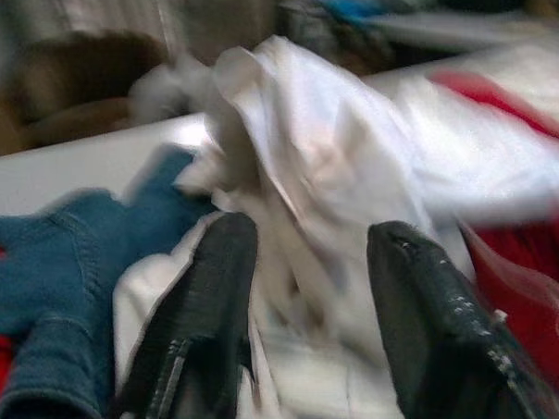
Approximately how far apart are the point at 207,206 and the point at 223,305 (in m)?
0.27

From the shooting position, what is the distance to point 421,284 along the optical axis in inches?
2.75

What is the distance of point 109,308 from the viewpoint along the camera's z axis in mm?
214

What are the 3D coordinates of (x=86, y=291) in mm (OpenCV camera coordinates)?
(-106, 45, 209)

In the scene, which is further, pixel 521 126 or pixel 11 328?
pixel 521 126

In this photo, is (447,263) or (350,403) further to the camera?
(350,403)

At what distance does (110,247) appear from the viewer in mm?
245

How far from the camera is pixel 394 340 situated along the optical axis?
0.08 meters

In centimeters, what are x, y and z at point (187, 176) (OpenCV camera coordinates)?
(-8.6, -3.1, 35.4)

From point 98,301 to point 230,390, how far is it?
0.550 feet

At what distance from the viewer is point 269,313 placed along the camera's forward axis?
0.22 m

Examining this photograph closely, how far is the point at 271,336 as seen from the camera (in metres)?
0.21

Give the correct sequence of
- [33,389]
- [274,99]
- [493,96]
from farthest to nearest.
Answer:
[493,96] → [274,99] → [33,389]

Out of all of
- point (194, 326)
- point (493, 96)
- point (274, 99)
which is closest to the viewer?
point (194, 326)

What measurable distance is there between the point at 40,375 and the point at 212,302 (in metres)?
0.15

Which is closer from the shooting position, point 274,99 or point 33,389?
point 33,389

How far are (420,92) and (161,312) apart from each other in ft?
1.22

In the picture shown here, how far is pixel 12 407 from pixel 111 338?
0.166 ft

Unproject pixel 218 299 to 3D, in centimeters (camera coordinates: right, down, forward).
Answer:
(-1.1, 1.6, 6.6)

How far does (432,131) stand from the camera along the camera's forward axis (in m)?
0.30

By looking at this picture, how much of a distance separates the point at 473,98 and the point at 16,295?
384mm

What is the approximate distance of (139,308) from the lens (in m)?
0.21

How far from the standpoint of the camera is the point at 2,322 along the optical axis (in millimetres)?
196
